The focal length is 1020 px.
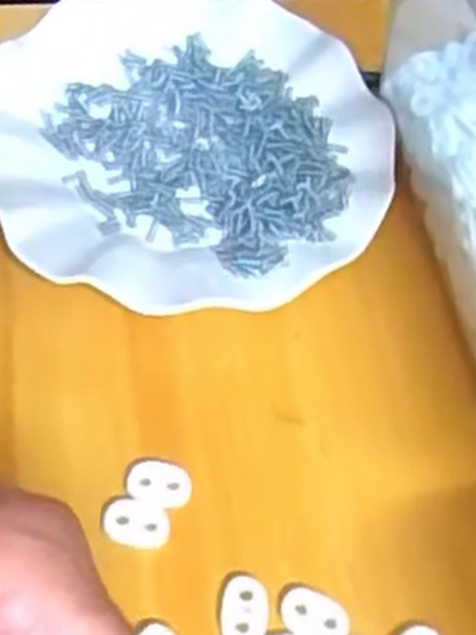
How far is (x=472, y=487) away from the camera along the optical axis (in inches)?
15.80

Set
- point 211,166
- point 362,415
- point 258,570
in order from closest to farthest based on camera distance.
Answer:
point 258,570 < point 362,415 < point 211,166

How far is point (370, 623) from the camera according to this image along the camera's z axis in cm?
37.2

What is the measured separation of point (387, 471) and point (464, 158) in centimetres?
12.7

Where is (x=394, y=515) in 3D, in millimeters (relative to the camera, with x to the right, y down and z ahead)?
(55, 69, 392)

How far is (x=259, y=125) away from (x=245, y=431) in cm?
14.7

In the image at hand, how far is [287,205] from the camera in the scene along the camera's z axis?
44.4 cm

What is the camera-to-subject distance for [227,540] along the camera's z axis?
1.237ft

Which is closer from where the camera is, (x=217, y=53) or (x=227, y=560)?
(x=227, y=560)

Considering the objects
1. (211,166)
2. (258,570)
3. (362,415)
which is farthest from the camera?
(211,166)

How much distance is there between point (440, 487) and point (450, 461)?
0.039ft

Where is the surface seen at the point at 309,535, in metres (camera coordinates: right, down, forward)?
(0.024, 0.076, 0.384)

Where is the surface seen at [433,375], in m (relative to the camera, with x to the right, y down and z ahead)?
(0.076, 0.021, 0.423)

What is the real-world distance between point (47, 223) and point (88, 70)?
95mm

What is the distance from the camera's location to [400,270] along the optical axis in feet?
1.466

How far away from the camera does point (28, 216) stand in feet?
1.376

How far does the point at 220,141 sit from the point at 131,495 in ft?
0.566

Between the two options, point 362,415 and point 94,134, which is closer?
point 362,415

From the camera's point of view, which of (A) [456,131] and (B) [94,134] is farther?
(B) [94,134]

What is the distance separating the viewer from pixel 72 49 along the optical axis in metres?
0.476

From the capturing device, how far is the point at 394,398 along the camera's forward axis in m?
0.416

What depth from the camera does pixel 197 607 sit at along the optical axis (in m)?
0.363
